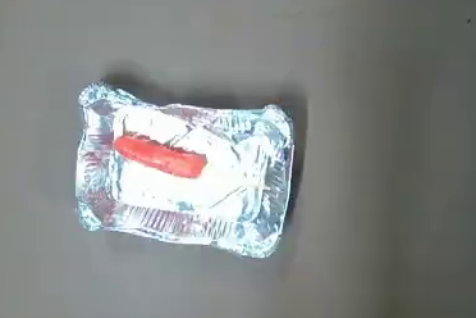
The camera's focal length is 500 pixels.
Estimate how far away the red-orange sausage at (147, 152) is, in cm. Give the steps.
Physical span ~ 10.0 cm
Edge pixels: (114, 143), (202, 169)
Apparent span = sqrt((202 - 114)**2 + (169 - 143)**2) = 92 px
Depth = focal length * physical span / apparent span = 500 * 10.0 / 92 = 54.3 cm
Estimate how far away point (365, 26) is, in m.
0.504
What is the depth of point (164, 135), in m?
0.543
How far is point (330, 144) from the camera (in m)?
0.537
